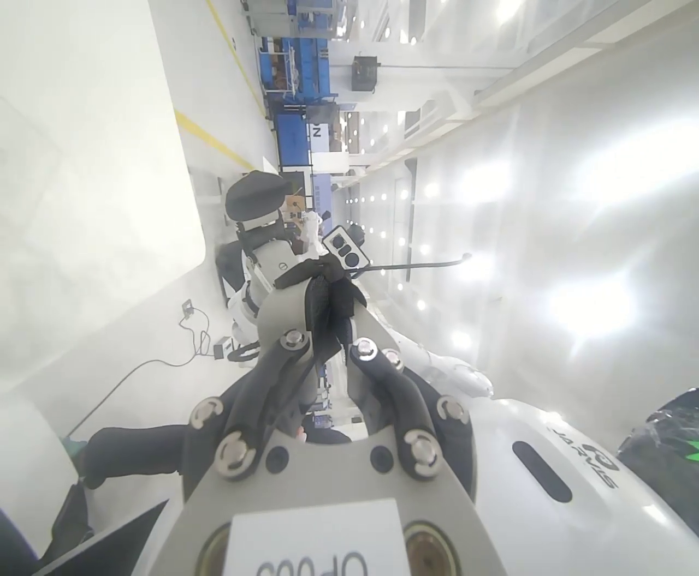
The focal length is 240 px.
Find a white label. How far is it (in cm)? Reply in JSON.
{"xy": [357, 539], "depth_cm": 4.6}
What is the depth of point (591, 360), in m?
3.462
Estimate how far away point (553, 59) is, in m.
3.504
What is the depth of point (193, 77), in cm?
204.2
